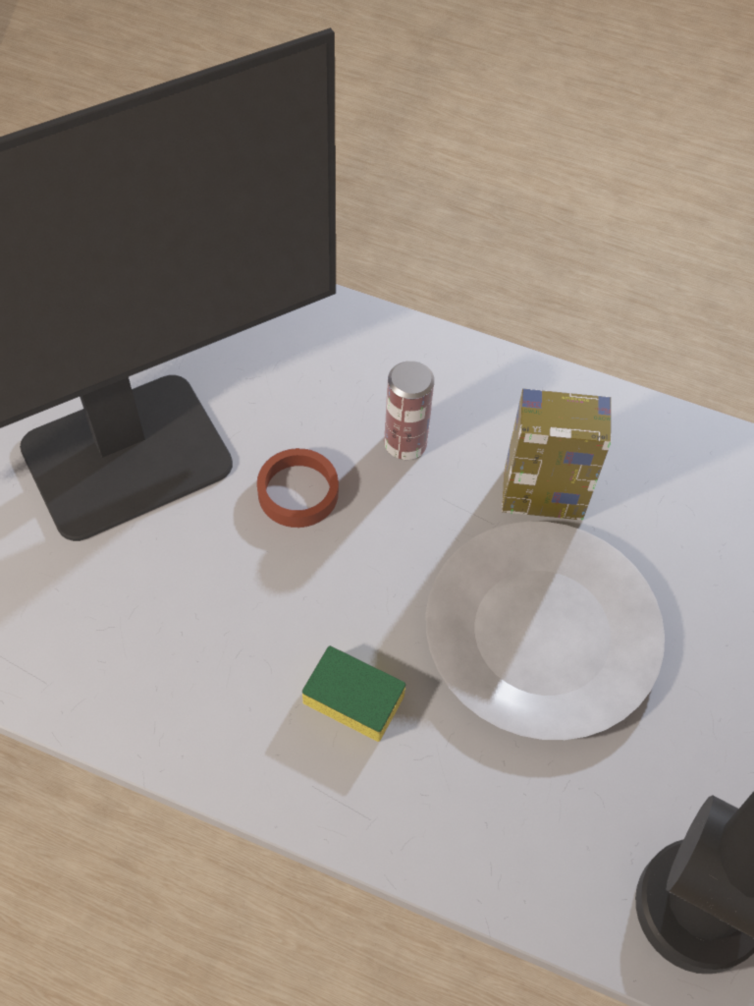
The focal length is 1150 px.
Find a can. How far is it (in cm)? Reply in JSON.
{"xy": [408, 410], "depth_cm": 129.8}
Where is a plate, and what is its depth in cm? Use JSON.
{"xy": [545, 631], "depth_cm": 127.5}
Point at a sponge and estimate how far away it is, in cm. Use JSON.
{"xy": [353, 693], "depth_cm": 119.8}
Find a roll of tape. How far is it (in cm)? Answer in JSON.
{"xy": [294, 461], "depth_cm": 137.3}
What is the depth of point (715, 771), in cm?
120.2
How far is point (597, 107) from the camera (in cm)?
303.3
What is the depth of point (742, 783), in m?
1.196
